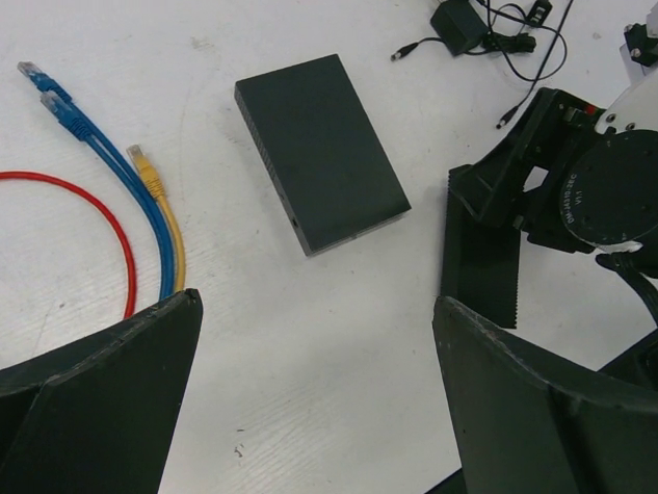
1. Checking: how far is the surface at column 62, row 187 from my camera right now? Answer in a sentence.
The camera sees the surface at column 62, row 187 at a depth of 0.356m.
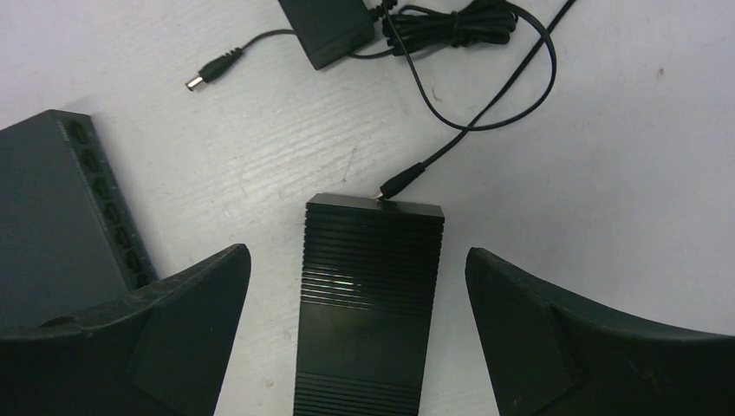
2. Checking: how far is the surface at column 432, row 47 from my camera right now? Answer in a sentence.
The camera sees the surface at column 432, row 47 at a depth of 0.194m.
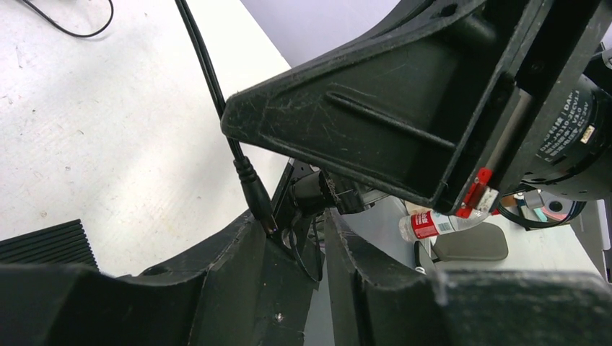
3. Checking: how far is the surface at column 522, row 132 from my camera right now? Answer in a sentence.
The camera sees the surface at column 522, row 132 at a depth of 0.107m.
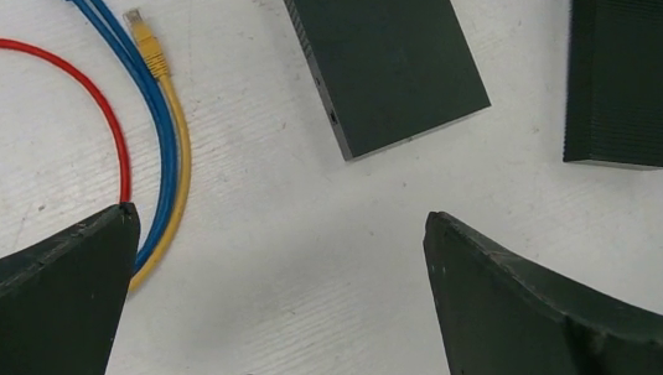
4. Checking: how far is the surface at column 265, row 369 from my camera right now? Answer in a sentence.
The camera sees the surface at column 265, row 369 at a depth of 0.345m.
